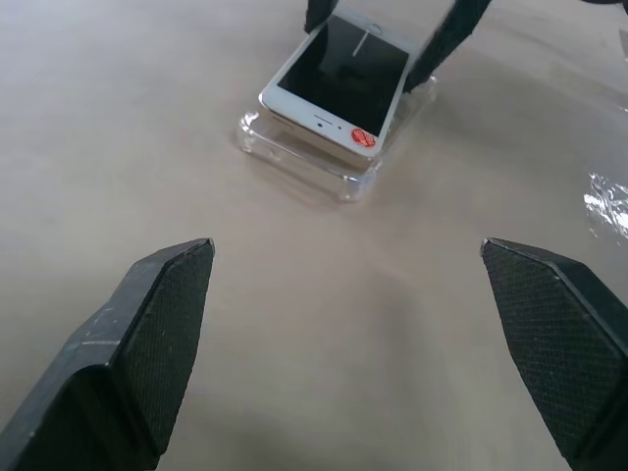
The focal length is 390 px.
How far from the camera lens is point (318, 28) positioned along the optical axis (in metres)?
0.201

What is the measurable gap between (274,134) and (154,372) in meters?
0.117

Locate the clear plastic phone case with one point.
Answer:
(305, 158)

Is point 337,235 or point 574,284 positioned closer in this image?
point 574,284

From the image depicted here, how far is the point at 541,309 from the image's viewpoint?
0.075m

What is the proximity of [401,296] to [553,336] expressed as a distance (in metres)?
0.063

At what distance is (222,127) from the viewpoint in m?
0.165

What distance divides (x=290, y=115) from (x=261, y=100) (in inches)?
0.53

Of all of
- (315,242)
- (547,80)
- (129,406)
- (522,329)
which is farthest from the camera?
(547,80)

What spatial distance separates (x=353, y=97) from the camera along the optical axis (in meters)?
0.177

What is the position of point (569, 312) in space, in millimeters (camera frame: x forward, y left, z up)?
(67, -45, -13)

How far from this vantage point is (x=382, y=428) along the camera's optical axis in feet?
0.327

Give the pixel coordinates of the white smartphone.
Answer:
(339, 82)

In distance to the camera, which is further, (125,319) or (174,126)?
(174,126)

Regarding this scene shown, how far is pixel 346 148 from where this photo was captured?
157mm

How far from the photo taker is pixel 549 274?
73 millimetres

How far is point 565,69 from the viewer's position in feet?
0.992

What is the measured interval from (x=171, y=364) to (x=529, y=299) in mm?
72

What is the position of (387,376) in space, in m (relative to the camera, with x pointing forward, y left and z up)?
(0.110, -0.021, -0.040)
